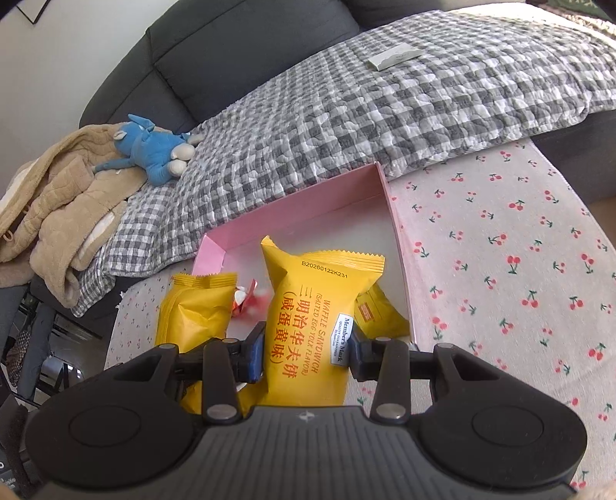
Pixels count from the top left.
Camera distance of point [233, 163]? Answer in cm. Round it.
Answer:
42
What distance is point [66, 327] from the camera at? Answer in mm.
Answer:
1809
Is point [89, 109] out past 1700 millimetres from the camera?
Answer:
No.
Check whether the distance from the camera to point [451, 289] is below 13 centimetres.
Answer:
No.
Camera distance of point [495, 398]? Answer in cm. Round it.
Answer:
5
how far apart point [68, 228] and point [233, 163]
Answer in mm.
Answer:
584
